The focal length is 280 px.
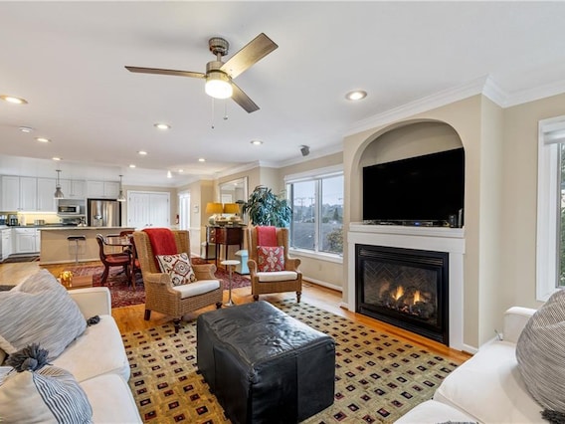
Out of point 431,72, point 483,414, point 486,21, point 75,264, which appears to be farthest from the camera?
point 75,264

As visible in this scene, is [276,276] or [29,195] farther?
[29,195]

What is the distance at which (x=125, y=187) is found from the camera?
9.75 meters

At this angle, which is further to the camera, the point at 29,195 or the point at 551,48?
the point at 29,195

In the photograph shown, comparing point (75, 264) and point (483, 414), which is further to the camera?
point (75, 264)

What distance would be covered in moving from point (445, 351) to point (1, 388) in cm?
306

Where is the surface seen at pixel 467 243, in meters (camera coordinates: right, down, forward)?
(1.73, 0.29, 2.60)

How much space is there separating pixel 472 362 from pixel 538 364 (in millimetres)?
362

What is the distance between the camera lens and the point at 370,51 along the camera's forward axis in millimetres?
1985

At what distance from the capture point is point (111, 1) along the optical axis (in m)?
1.53

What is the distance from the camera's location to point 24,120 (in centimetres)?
341

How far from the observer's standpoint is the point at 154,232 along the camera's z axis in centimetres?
361

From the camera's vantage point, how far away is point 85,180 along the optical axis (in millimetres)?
8882

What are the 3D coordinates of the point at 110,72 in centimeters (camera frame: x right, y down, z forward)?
(-138, -113, 228)

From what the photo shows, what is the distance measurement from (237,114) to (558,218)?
3.40 metres

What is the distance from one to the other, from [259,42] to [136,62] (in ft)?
3.94

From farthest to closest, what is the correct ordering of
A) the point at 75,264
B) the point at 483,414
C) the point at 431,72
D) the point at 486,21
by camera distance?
the point at 75,264 > the point at 431,72 > the point at 486,21 > the point at 483,414

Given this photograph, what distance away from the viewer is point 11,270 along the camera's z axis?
633cm

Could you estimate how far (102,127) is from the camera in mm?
3688

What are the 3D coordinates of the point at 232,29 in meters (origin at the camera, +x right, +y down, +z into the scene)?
(-0.31, -1.13, 1.74)

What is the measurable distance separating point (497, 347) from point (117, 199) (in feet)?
32.6

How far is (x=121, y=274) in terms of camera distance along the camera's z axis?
589 cm

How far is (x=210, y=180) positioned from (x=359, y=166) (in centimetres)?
514
